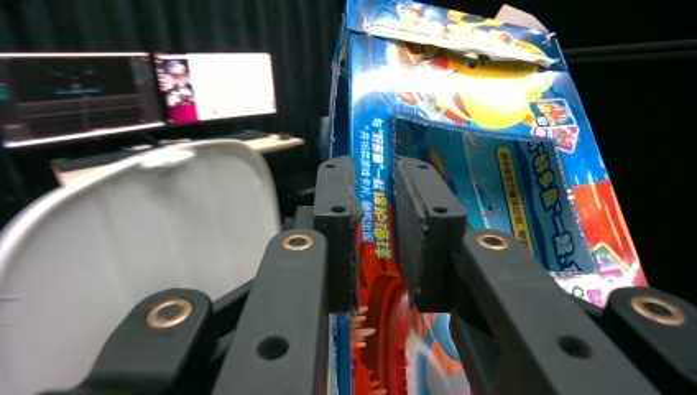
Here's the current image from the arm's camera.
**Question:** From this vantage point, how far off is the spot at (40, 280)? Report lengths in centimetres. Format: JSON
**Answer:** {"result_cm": 11.9}

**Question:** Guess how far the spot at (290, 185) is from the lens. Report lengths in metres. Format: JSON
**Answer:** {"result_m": 2.246}

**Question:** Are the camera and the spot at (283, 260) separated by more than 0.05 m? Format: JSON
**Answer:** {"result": true}

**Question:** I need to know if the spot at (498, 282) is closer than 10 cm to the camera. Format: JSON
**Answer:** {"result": true}

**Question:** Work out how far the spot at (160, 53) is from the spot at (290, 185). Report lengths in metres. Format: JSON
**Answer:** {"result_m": 0.980}

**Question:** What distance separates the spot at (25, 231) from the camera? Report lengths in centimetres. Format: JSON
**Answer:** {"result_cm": 11.3}

